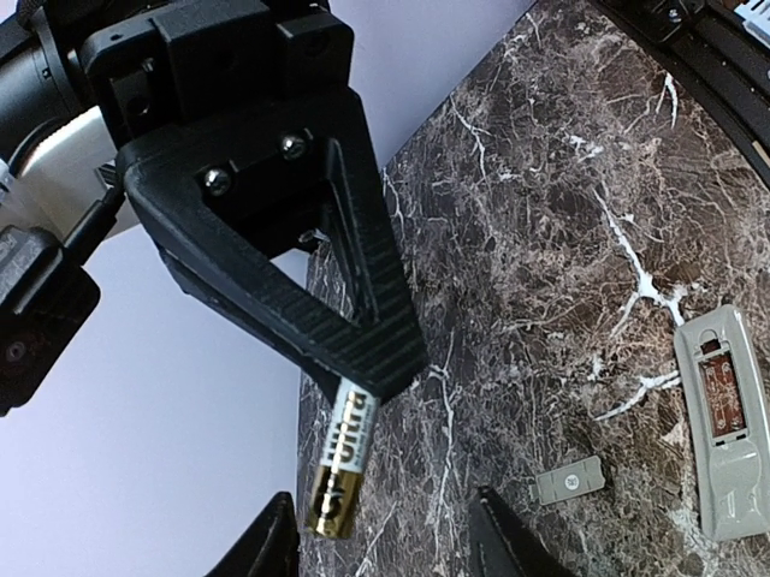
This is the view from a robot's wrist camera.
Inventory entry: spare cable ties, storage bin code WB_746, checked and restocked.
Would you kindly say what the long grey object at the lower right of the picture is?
It appears to be a remote control with its back compartment open.
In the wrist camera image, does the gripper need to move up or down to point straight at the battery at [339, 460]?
Up
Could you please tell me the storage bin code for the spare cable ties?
The storage bin code for the spare cable ties is WB_746.
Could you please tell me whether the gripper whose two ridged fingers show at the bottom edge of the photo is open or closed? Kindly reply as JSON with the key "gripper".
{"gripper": "open"}
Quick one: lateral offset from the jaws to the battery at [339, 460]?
Left: 1.0 cm
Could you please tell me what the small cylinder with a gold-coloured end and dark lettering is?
It is a battery.
